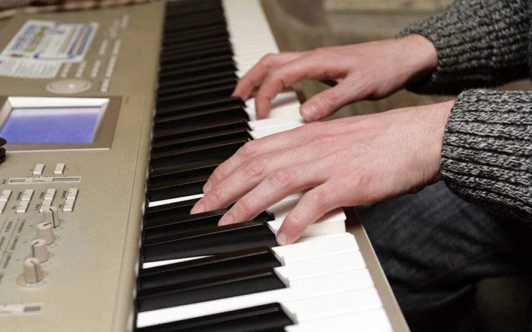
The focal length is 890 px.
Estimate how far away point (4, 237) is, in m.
0.562
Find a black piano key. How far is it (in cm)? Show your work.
Pixel: (209, 289)
Edges: (136, 301), (282, 281)
Apparent span = sqrt((282 - 136)**2 + (301 - 281)**2) = 147 px
True span ~ 8.8 cm
Distance from the camera = focal length * true span / apparent span = 890 * 8.8 / 147 = 53.3 cm
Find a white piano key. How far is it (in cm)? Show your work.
Pixel: (258, 299)
Edges: (136, 321), (370, 278)
Apparent span = sqrt((370 - 136)**2 + (321 - 278)**2) = 238 px
True span ~ 14.0 cm
Distance from the camera = focal length * true span / apparent span = 890 * 14.0 / 238 = 52.4 cm
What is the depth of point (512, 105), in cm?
60.0
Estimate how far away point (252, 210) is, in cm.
58.9
